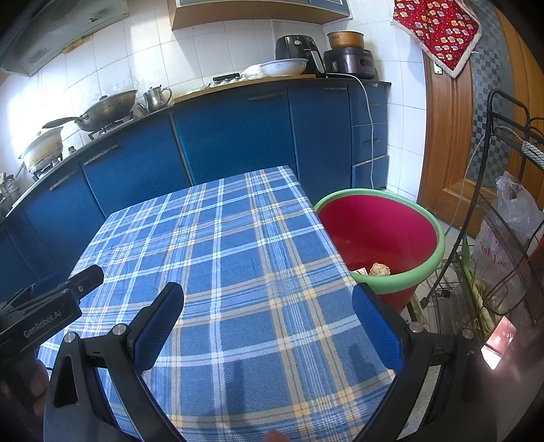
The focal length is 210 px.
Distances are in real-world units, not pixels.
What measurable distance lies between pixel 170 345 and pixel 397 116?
58.44 inches

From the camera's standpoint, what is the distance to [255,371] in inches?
6.07

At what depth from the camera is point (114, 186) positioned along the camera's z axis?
1.925 ft

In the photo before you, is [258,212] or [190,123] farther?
[190,123]

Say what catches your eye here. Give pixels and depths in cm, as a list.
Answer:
- crumpled wad (380, 269): 45.6 cm

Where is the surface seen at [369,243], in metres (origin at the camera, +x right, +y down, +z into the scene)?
(0.239, 0.044, 0.462)

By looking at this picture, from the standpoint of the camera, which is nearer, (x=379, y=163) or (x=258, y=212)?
(x=258, y=212)

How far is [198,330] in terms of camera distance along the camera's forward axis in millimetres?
195

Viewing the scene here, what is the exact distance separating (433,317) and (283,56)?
1433 mm

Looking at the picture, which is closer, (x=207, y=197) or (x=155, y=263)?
(x=155, y=263)

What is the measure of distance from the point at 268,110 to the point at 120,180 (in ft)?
2.031

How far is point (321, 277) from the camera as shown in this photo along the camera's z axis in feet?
0.741

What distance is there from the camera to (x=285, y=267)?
0.250 m

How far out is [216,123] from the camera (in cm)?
67.2

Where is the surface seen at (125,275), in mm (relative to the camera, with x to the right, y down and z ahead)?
(-246, 86, 286)

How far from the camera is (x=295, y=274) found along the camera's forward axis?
0.239 meters

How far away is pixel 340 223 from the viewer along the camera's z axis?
0.432 metres

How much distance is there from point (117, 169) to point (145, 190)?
0.444 feet
